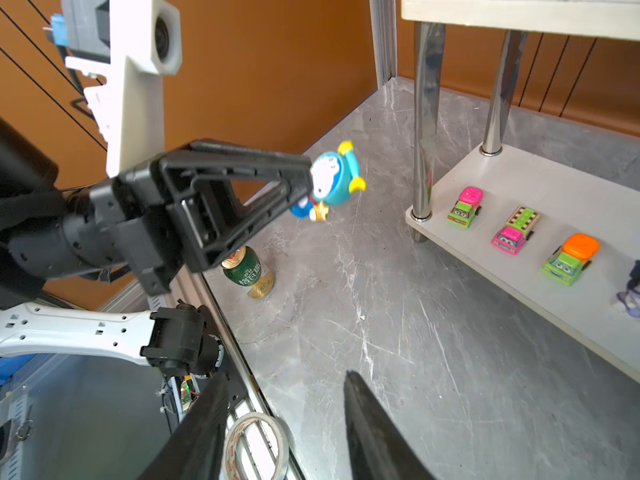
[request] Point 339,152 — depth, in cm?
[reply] 15.5 cm
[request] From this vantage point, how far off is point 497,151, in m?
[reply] 0.471 m
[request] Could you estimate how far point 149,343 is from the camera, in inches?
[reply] 13.7 in
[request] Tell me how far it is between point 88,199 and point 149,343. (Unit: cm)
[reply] 27.0 cm
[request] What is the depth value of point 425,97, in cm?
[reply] 29.2 cm
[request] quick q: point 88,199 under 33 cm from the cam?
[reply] yes
